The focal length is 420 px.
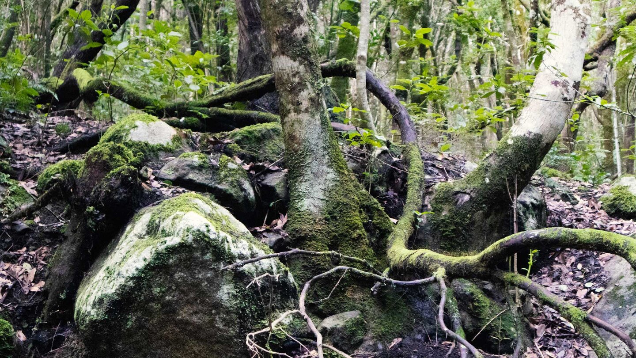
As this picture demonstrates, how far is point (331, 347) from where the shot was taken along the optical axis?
2287 mm

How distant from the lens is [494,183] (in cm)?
385

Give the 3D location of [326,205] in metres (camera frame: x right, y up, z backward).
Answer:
(0.07, -0.23, -3.62)

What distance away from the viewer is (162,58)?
23.2 ft

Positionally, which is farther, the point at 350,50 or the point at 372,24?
the point at 372,24

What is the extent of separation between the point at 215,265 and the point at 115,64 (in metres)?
4.08

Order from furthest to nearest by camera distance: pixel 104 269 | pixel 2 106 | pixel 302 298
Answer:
pixel 2 106 → pixel 104 269 → pixel 302 298

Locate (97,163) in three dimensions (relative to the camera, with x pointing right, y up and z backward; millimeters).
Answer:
(-1852, 132, -3551)

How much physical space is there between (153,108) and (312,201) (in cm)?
346

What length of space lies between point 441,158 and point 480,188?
1880 mm

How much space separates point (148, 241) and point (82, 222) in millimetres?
978

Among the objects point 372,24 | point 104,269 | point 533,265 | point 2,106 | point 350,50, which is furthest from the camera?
point 372,24

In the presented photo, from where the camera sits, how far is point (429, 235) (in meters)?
4.04

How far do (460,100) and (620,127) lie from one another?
21.0ft

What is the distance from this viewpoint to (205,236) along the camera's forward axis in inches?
108

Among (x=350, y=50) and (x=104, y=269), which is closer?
(x=104, y=269)

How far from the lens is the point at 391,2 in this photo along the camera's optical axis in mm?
9008

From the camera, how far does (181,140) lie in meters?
4.77

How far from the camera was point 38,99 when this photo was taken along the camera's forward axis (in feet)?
22.6

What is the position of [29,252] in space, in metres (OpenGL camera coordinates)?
(-2.52, -0.64, -3.70)

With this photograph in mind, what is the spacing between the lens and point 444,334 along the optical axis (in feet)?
10.9

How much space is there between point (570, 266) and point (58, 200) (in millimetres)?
5131

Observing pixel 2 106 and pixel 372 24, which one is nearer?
pixel 2 106
